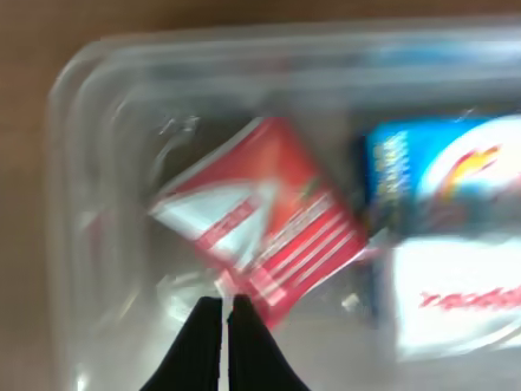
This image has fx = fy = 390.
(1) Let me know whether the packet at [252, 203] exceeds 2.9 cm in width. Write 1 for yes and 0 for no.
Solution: 1
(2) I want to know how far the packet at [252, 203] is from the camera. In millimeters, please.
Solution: The camera is 165 mm from the packet at [252, 203].
